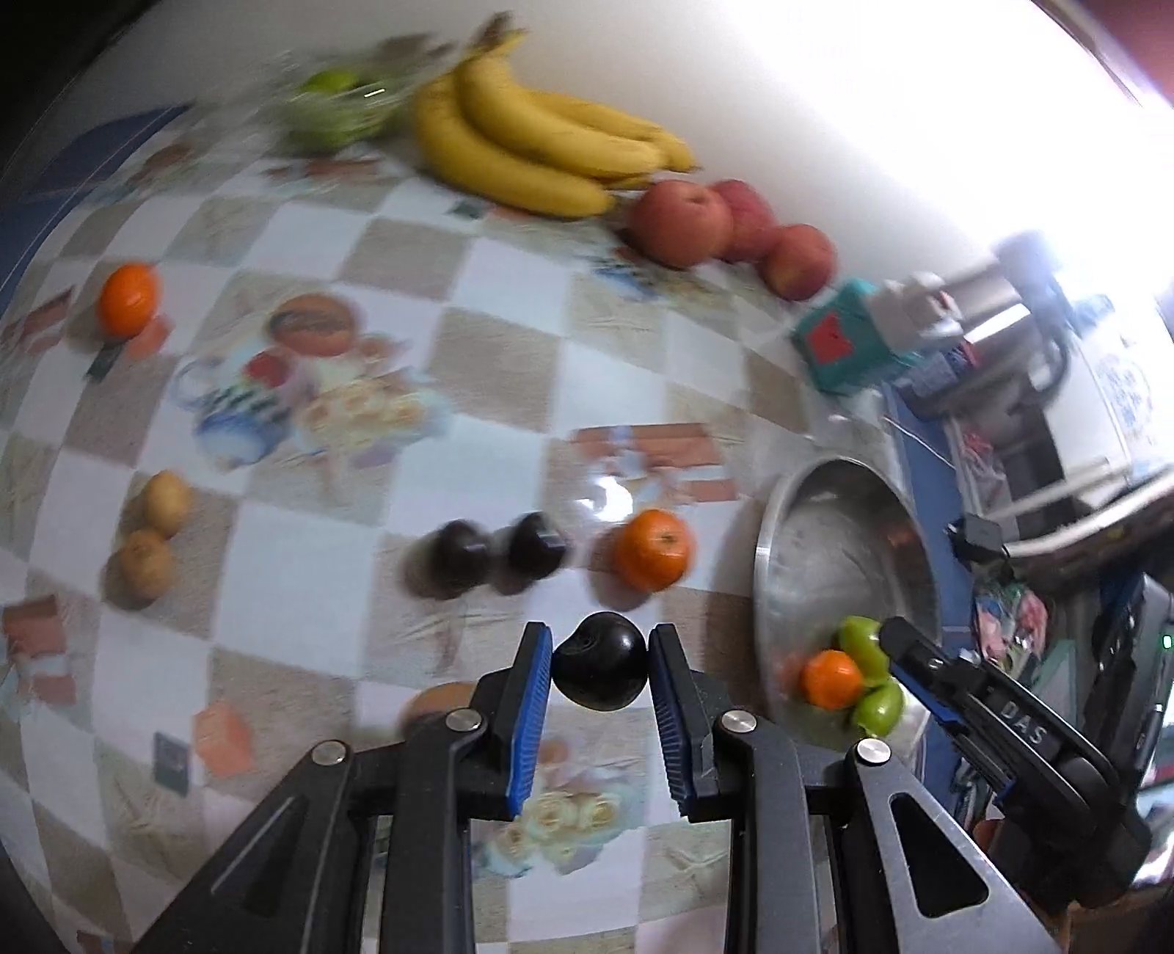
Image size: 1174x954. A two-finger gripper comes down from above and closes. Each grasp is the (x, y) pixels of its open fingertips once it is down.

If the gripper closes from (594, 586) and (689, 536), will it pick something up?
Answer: Yes

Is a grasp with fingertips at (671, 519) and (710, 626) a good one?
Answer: No

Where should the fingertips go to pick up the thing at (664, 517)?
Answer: [[619, 499], [663, 613]]

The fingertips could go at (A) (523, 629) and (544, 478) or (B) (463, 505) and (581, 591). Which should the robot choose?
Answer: A

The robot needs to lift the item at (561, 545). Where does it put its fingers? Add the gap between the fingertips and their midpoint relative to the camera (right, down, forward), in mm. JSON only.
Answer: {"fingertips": [[500, 504], [564, 597]], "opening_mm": 48, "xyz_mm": [-27, 15, 191]}

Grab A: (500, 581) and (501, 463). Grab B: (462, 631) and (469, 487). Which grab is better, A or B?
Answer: B

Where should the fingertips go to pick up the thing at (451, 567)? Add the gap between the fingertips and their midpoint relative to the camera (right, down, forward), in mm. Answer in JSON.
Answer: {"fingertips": [[456, 621], [463, 495]], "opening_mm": 52, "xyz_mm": [-55, 16, 177]}

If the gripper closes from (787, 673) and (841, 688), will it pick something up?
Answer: Yes

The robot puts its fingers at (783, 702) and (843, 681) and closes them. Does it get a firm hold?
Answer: Yes

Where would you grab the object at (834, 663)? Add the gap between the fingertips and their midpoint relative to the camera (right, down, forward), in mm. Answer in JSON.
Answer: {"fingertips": [[811, 630], [820, 728]], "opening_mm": 63, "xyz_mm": [135, 100, 238]}

